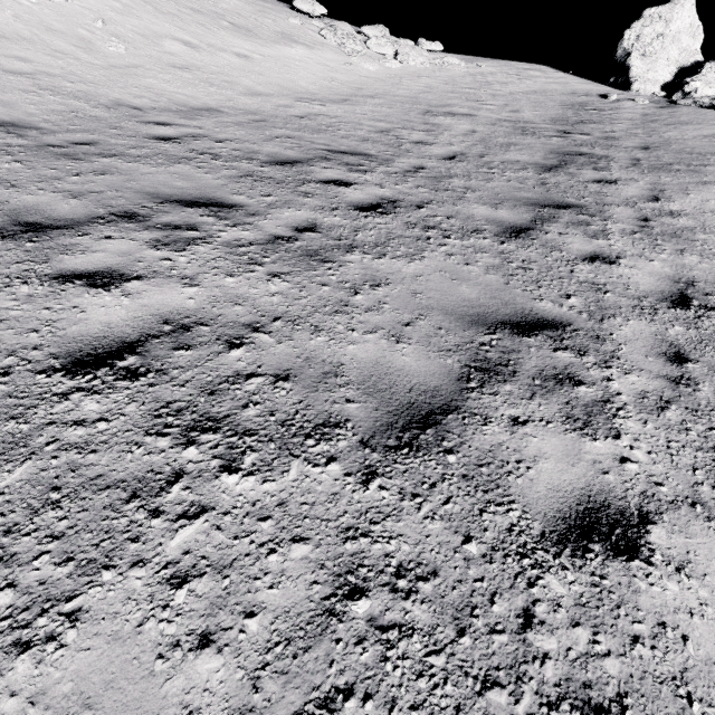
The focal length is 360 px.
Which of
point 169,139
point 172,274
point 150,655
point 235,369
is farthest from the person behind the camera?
point 169,139

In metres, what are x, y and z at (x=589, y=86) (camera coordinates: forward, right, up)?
(15.09, 9.79, 11.44)

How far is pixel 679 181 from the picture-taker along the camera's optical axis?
7.68 m

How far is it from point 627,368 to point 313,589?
10.1ft

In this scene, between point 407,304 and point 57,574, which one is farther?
point 407,304

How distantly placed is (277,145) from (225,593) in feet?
25.1

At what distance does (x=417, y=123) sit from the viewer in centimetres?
1006

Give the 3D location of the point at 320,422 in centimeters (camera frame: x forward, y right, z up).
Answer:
(227, -24, -42)

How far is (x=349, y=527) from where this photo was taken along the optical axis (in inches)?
71.2

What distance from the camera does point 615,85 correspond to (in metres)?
14.9

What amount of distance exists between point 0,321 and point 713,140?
52.1 feet

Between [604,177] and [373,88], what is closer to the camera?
[604,177]

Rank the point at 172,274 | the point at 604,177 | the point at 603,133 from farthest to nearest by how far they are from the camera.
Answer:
the point at 603,133, the point at 604,177, the point at 172,274

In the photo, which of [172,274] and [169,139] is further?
[169,139]

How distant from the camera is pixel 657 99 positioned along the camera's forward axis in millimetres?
13773

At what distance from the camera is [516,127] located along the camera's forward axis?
10758 millimetres

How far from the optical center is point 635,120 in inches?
467

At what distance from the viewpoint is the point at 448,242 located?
4.73 metres

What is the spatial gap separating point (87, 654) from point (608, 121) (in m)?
16.5

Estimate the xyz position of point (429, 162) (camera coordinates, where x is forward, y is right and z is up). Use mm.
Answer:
(7738, 1560, 4220)

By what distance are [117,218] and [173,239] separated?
29.5 inches

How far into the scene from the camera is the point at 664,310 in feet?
13.1

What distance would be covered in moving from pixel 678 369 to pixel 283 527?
3.59 metres
